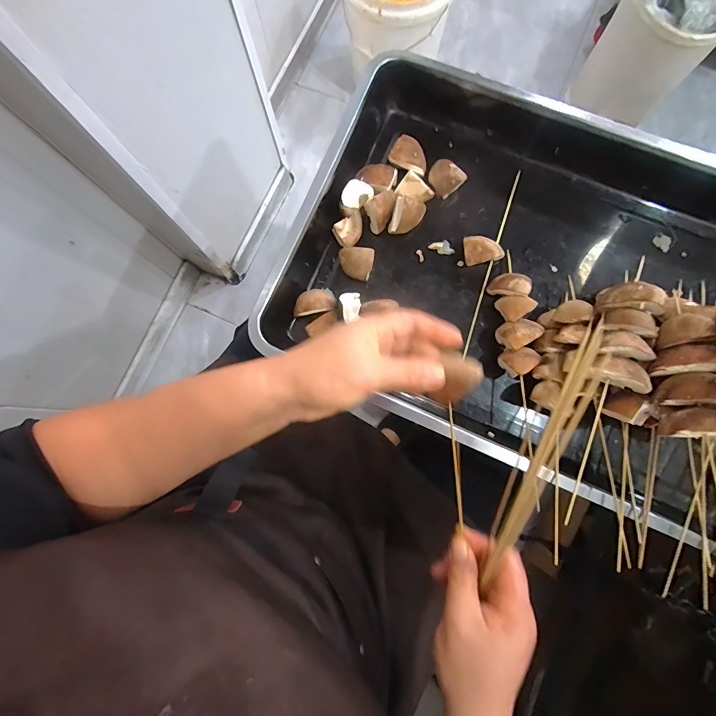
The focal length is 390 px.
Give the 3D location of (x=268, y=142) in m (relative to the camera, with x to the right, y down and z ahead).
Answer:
(-0.235, -0.563, 1.013)

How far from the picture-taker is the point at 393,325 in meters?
0.320

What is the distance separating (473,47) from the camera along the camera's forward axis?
130.4cm

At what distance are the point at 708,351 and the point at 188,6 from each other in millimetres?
841

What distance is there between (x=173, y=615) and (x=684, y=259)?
2.018 ft

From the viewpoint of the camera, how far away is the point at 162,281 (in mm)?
1044

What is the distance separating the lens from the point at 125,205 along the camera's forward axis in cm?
83.6

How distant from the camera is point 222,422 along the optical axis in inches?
11.73

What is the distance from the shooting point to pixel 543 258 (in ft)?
1.574

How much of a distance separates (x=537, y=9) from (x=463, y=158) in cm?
130.5

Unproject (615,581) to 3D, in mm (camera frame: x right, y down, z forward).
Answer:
(423, 368, 639)

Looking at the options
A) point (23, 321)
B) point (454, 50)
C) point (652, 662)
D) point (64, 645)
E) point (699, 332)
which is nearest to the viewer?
point (64, 645)

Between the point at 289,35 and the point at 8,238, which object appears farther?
the point at 289,35

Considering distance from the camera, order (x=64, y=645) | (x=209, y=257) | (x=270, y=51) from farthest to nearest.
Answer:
(x=270, y=51) > (x=209, y=257) > (x=64, y=645)

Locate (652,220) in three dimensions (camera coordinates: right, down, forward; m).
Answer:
(0.356, -0.167, 0.469)

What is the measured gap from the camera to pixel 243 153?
3.037 ft

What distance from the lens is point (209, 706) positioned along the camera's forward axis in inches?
7.89

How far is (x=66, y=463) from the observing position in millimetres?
287

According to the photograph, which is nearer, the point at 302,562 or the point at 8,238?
the point at 302,562

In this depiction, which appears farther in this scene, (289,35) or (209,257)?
(289,35)

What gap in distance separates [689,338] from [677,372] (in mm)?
32

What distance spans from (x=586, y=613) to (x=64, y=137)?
1.183 meters

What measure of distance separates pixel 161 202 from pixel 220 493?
623mm
